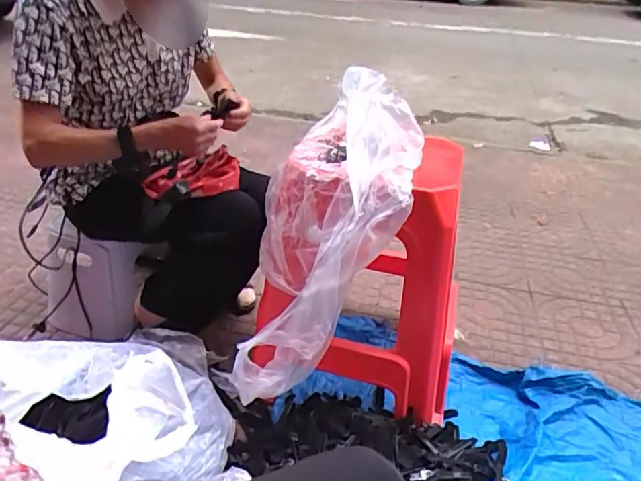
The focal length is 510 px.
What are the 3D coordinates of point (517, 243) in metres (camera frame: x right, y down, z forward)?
(0.688, 0.011, 1.781)

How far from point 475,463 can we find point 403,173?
1.774 ft

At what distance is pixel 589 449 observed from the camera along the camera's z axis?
1009 millimetres

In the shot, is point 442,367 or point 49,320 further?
point 49,320

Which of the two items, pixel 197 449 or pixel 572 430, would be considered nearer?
pixel 197 449

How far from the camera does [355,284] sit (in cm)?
143.0

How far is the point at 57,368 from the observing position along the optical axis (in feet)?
2.954

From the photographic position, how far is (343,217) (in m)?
0.818

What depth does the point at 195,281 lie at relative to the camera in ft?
4.424

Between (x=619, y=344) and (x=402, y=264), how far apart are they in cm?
63.9

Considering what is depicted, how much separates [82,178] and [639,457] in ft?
4.061

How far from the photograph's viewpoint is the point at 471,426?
1.034 meters

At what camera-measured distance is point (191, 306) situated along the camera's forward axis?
139.2 centimetres

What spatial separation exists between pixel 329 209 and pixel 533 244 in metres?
1.174

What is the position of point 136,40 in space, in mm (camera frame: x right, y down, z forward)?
(-347, -376, 961)

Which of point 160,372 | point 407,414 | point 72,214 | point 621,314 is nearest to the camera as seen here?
point 160,372

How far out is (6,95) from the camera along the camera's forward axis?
2025 millimetres

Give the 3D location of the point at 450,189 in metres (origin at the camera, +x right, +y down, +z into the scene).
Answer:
(0.214, -0.083, 0.840)

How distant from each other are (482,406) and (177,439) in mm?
660

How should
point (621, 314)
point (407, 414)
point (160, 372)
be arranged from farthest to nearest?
point (621, 314) → point (407, 414) → point (160, 372)

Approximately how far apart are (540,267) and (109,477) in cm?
137.8

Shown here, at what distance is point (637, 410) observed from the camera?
3.609ft

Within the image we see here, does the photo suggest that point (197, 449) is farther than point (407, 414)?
No
